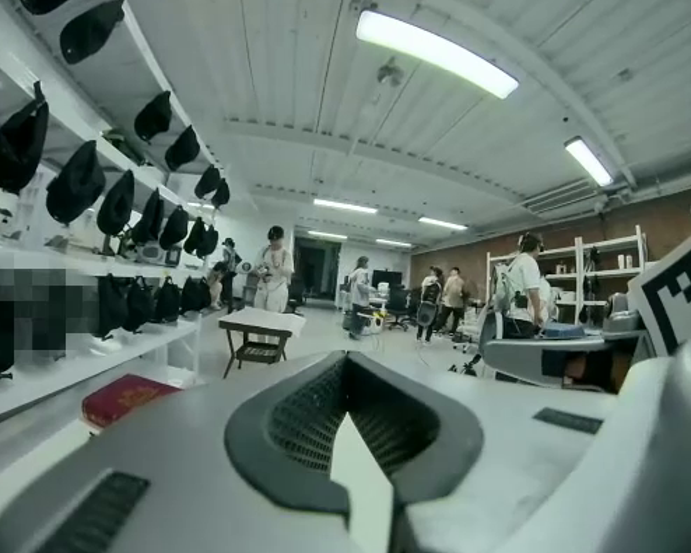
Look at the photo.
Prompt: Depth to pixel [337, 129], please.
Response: 217.6 centimetres.

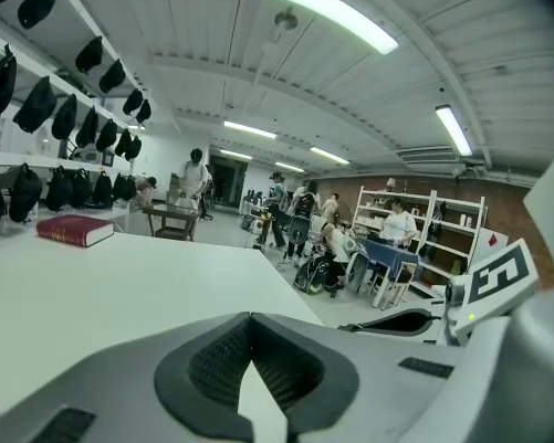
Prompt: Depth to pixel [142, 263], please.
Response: 32.5 centimetres.

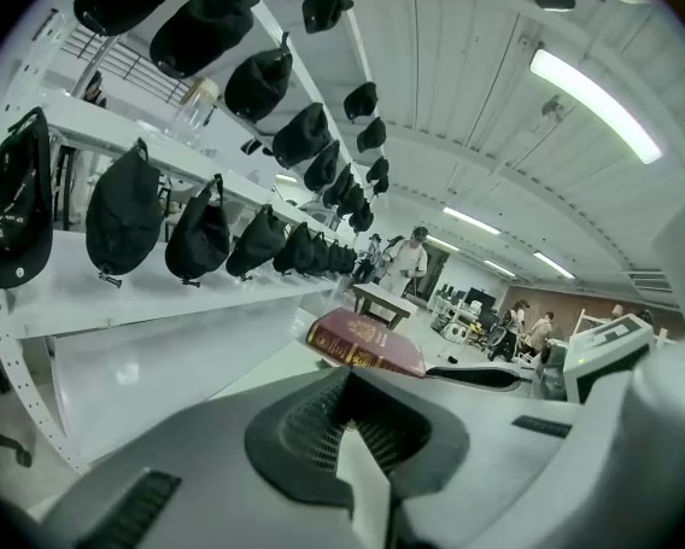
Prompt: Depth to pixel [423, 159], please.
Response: 258.8 centimetres.

